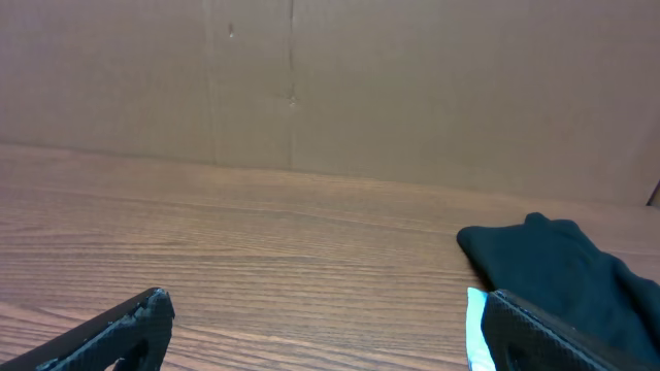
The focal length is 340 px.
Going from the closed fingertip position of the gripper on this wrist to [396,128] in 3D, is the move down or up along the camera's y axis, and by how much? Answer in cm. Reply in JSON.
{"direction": "up", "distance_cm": 13.3}

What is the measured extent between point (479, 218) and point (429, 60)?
0.26m

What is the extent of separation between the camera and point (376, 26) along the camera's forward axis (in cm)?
52.0

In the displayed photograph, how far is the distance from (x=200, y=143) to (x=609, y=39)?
2.273ft

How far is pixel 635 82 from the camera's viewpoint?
515mm

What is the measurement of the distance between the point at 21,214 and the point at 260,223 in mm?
322

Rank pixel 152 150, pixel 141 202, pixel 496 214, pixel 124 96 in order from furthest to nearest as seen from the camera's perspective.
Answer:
pixel 152 150 → pixel 124 96 → pixel 496 214 → pixel 141 202

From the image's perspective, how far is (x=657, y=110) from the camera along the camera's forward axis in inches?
20.83

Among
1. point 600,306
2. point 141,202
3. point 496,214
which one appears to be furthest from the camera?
point 496,214

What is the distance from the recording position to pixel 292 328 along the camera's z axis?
31.3 cm

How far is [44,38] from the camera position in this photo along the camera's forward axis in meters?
0.58

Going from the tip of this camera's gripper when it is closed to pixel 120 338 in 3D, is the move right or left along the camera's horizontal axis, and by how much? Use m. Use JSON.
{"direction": "left", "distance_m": 0.045}

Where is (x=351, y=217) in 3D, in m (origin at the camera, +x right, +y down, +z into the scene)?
(0.036, 0.050, 0.499)

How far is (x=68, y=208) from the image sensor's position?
0.47 meters

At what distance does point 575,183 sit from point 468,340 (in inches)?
17.61

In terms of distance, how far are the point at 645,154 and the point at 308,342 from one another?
0.64m

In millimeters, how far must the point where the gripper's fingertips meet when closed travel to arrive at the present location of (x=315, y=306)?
260

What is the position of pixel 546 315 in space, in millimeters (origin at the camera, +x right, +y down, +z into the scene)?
(48, 29, 73)

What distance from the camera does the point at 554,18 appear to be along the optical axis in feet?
1.61

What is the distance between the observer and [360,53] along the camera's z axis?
54.0 centimetres

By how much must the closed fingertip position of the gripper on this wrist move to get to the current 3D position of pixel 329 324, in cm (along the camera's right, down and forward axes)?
(0.3, 9.9, 22.5)

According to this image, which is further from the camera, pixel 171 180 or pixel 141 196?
pixel 171 180

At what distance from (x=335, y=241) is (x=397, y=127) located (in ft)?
0.83

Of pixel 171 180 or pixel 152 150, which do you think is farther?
pixel 152 150

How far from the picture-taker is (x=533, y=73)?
0.53 meters

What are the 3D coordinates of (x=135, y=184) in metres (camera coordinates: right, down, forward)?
(-0.317, 0.002, 0.552)

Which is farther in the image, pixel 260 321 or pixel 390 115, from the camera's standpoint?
pixel 390 115
